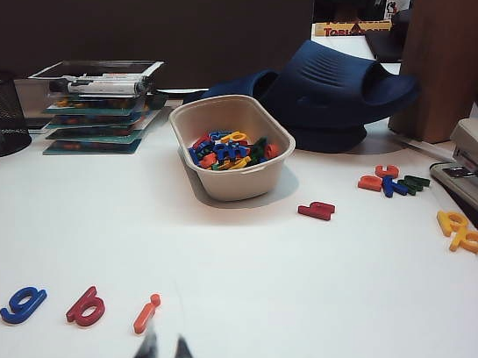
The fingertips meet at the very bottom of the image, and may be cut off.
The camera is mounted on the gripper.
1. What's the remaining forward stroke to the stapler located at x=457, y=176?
0.305 m.
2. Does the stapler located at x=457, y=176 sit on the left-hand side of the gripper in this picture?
Nope.
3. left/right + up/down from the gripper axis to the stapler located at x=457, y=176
0.267 m right; 0.123 m down.
